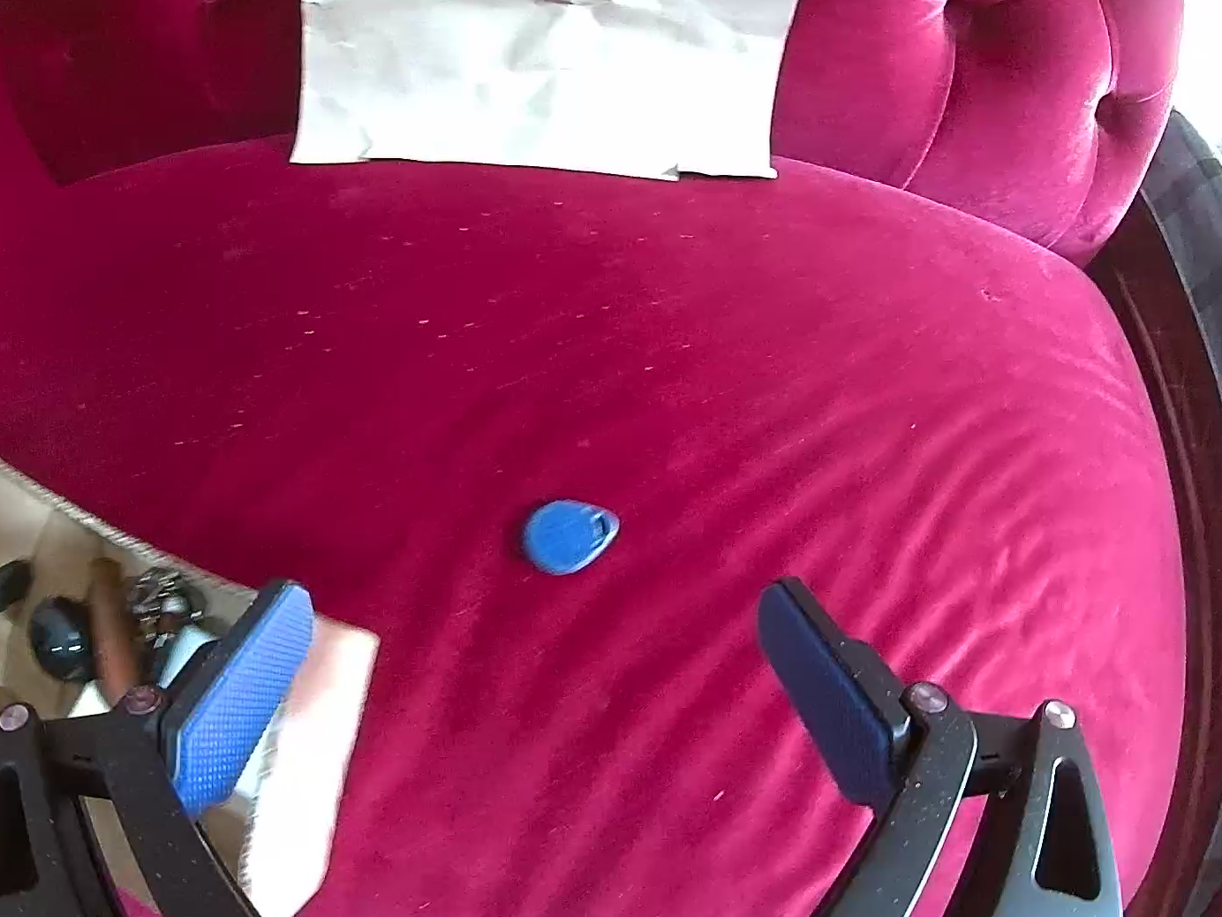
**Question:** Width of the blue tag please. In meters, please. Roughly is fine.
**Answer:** 0.03

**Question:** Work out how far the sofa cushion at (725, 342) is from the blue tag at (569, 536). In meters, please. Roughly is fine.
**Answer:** 0.12

